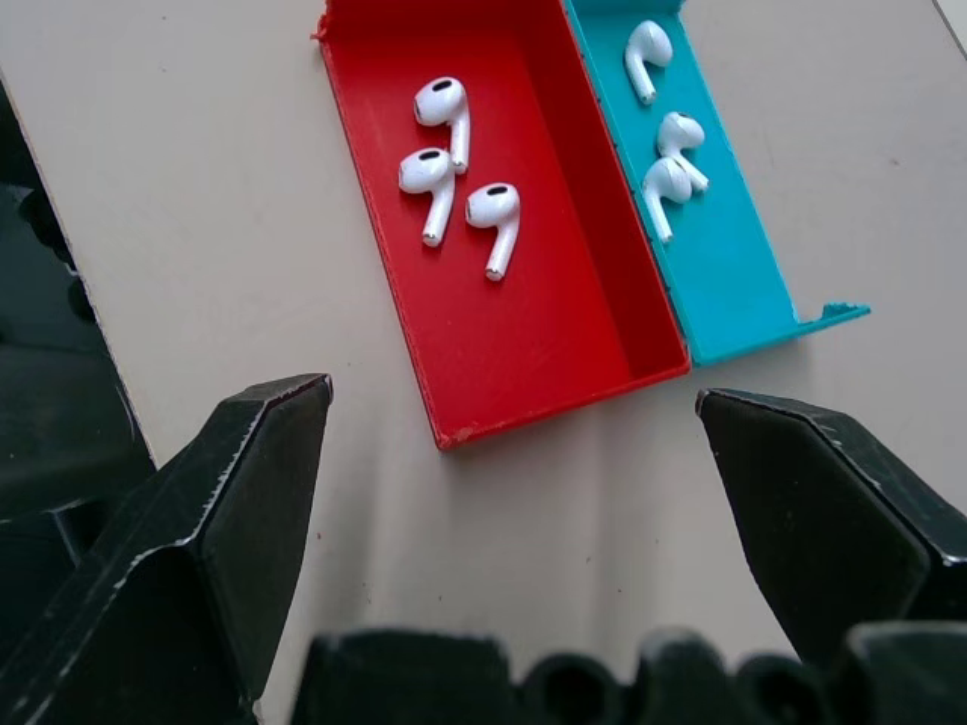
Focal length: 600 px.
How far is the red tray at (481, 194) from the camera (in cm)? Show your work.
Actual size ≈ 7.8 cm
Endpoints: (375, 228), (614, 153)
Size in the image = √((614 − 375)² + (228 − 153)²) = 250 px
Distance = focal length × actual size ÷ size in the image = 600 × 7.8 ÷ 250 = 18.7 cm
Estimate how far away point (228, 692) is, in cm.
6.5
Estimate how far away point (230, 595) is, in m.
0.061
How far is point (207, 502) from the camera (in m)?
0.061
